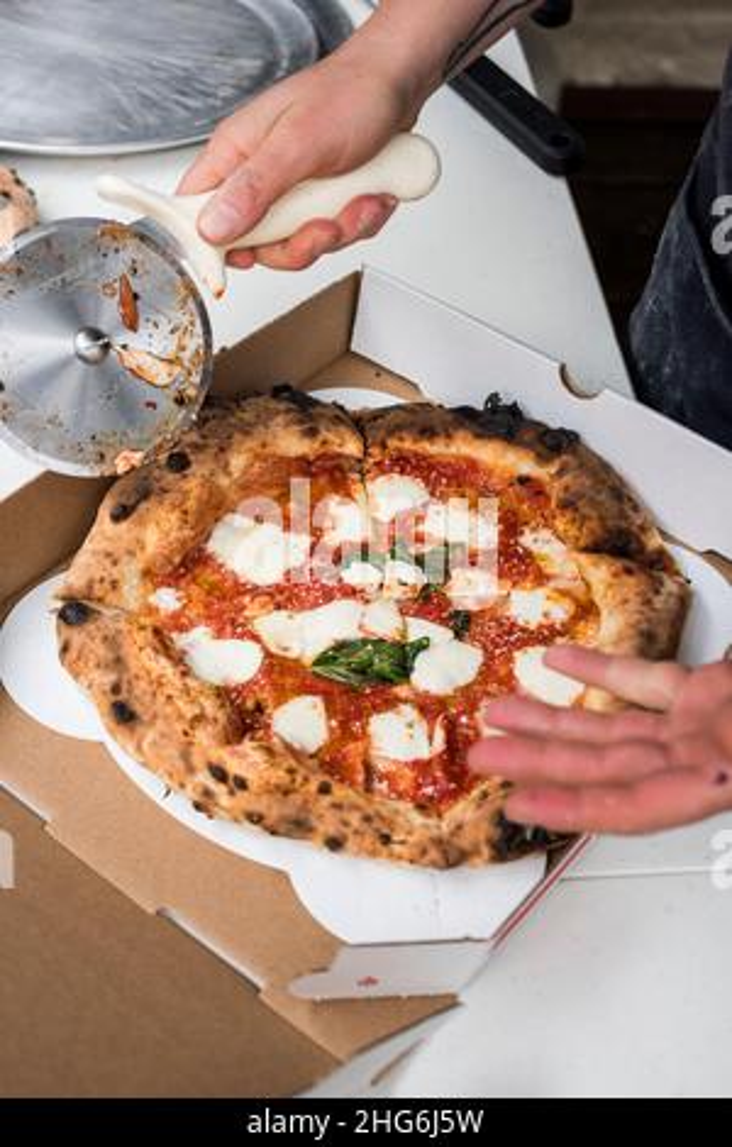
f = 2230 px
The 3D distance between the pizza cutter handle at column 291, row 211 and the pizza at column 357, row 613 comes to 18.5 centimeters.
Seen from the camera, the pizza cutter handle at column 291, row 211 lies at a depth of 99.2 centimeters.
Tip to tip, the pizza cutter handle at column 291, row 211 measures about 15.1 centimeters.
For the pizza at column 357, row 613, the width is 28.3 centimeters.
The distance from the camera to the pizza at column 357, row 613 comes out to 102.5 centimeters.
